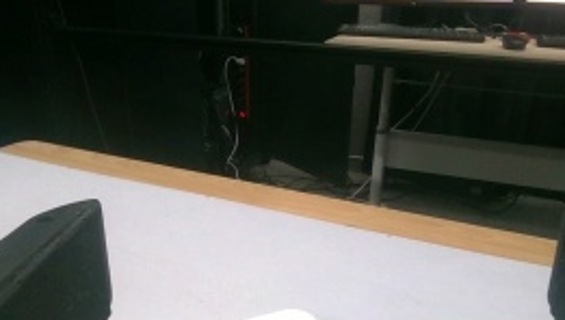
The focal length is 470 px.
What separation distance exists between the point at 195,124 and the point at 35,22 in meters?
0.687

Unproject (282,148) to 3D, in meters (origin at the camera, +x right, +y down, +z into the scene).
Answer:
(0.000, -0.060, 2.505)

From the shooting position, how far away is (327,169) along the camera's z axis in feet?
7.843

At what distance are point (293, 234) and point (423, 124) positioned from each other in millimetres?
1894

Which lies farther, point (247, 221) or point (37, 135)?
point (37, 135)

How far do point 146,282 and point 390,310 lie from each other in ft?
0.633

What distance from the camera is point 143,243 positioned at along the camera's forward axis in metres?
0.425

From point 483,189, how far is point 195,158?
1.282 metres

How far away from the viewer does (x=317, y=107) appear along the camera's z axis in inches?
92.07

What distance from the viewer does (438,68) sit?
3.776 ft

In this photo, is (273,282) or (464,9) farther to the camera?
(464,9)

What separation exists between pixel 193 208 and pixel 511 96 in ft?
6.247

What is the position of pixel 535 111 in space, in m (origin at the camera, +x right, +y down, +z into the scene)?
(1.071, -0.204, 2.009)

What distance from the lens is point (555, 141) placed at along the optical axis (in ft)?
6.589

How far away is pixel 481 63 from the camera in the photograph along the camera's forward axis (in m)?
1.122

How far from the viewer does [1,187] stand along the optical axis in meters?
0.533

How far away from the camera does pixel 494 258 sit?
0.425 metres

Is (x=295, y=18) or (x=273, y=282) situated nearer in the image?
(x=273, y=282)

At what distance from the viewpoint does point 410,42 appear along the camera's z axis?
1393 mm

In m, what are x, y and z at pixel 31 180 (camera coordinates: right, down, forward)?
(-0.297, 0.025, 0.549)

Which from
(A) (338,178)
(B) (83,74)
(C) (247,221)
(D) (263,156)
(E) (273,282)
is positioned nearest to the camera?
(E) (273,282)

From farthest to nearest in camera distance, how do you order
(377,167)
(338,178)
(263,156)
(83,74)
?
(263,156)
(338,178)
(377,167)
(83,74)

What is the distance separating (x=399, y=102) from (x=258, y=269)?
6.437ft
